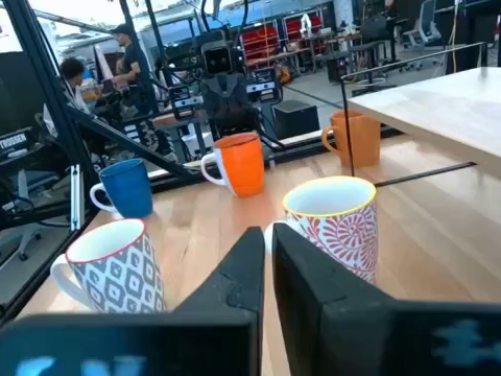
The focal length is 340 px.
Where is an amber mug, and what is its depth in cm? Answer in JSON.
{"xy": [236, 156], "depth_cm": 58.5}
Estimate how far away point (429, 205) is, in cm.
45.2
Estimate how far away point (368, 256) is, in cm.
30.0
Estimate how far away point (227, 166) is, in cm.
60.0
